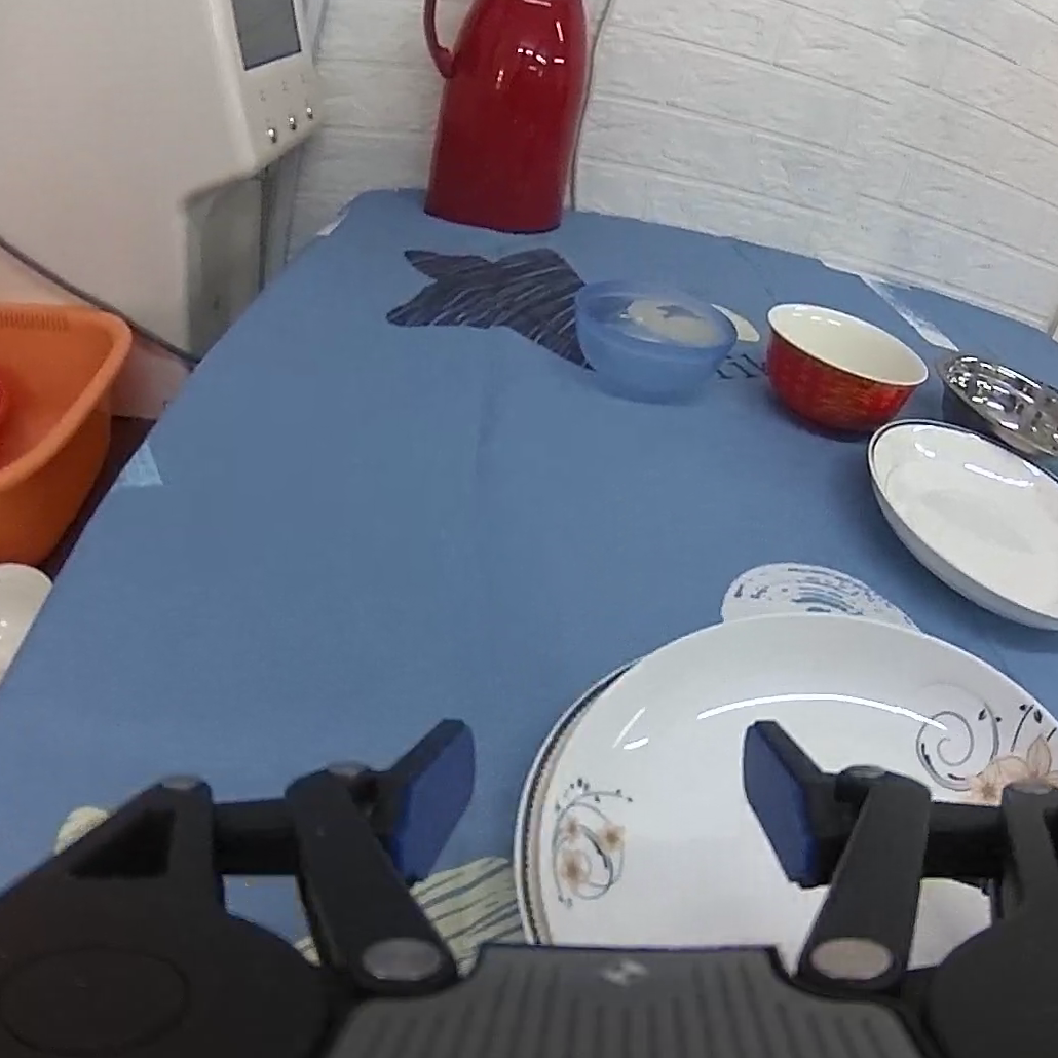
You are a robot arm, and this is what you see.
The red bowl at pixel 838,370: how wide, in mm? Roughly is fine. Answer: ~91 millimeters
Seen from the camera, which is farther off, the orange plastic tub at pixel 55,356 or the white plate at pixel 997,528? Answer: the orange plastic tub
